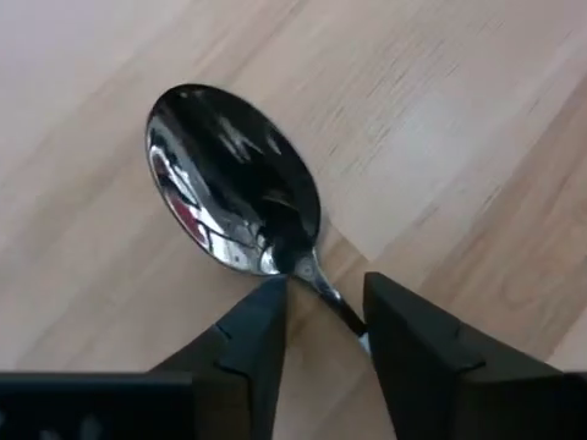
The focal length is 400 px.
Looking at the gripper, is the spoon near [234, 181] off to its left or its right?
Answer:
Should be left.
